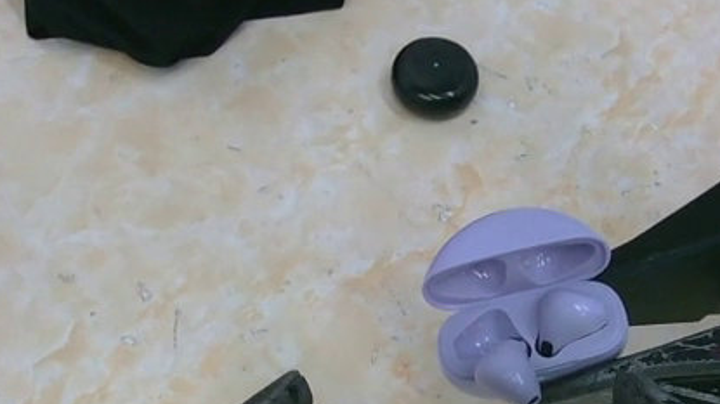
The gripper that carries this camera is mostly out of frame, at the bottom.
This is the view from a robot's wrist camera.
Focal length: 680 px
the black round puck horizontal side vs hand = Left.
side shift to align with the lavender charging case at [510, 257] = 0.011 metres right.
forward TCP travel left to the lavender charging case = 0.032 metres.
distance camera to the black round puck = 0.369 metres.
